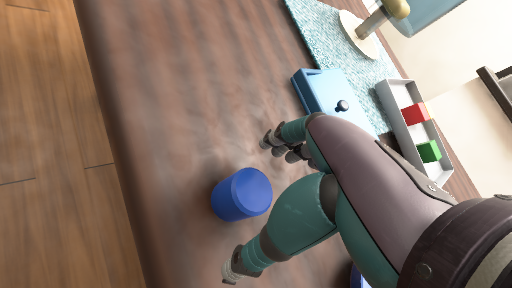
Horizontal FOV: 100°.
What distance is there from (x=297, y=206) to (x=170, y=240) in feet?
0.45

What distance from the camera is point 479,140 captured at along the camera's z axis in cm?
171.4

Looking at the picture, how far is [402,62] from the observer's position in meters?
2.62

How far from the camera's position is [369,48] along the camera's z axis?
2.006ft

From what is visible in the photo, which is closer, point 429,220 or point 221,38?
point 429,220

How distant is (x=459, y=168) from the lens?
713 millimetres

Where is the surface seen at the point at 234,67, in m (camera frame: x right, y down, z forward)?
(-0.031, -0.110, 0.312)

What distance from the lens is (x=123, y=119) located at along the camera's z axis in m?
0.21

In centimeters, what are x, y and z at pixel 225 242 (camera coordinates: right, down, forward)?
(-2.9, 9.5, 20.8)

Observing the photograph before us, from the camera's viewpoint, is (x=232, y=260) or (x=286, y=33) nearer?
(x=232, y=260)

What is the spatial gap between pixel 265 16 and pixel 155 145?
34.3cm

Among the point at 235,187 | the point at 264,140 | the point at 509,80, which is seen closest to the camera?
the point at 235,187

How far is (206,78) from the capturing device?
0.28 meters

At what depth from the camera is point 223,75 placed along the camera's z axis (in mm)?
294

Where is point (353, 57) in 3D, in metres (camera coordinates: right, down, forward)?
(0.244, -0.216, 0.541)

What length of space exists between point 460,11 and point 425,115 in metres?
2.68

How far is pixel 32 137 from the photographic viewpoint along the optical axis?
76.5 centimetres

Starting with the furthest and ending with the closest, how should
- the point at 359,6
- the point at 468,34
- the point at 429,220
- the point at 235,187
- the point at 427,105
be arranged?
the point at 468,34
the point at 359,6
the point at 427,105
the point at 235,187
the point at 429,220

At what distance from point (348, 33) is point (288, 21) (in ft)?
0.66

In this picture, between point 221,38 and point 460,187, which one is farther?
point 460,187

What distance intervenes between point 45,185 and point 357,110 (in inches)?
38.66

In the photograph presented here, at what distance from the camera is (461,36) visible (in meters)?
2.20

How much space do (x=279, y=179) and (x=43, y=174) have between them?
2.931 ft
